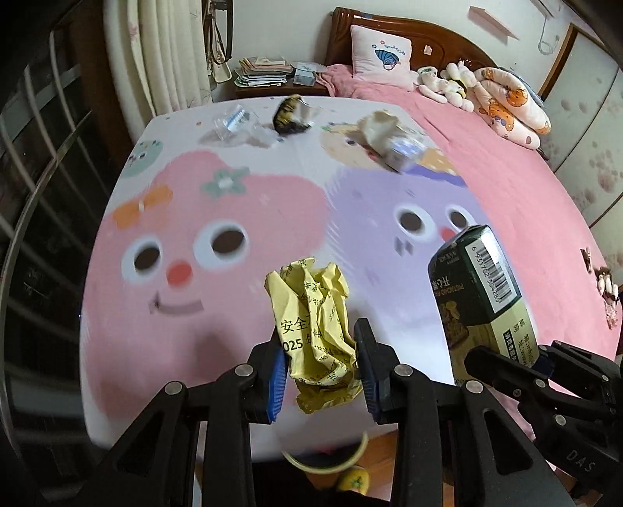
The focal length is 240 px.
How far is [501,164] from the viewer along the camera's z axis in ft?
2.728

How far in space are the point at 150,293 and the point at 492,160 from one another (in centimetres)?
126.7

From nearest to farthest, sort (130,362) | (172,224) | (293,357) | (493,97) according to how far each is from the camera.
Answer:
(293,357) → (130,362) → (172,224) → (493,97)

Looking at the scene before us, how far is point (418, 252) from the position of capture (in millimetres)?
303

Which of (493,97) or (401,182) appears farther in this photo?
(493,97)

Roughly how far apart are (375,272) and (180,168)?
34.6 cm

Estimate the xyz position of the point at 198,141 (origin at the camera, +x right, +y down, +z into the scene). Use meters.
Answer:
(-0.230, -0.232, 0.368)

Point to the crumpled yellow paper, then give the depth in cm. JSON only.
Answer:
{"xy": [315, 316], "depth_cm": 10.5}

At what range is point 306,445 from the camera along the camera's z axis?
182mm

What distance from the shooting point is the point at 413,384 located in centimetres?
7.3

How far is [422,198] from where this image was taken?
35.8 cm

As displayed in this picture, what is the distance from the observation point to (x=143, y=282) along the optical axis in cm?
23.3

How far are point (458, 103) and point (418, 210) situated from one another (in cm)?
141.6

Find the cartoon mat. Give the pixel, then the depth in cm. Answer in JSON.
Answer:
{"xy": [195, 234], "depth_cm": 27.3}

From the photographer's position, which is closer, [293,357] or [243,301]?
[293,357]

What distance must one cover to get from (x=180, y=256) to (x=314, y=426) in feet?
0.791

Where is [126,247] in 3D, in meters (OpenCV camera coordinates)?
(-0.266, -0.022, 0.249)

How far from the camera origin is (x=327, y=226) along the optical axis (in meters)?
0.302

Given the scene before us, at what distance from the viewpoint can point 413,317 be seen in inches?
10.14
